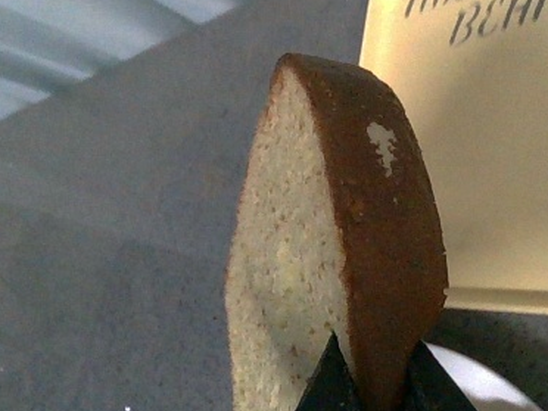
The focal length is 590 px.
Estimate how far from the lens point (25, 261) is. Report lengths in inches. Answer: around 28.1 inches
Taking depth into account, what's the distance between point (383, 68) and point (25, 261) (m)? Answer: around 0.528 meters
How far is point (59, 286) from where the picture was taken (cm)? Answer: around 62.8 centimeters
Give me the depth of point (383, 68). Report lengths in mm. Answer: around 355 millimeters
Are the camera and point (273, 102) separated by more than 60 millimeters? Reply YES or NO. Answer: YES
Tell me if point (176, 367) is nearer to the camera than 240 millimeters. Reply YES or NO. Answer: NO
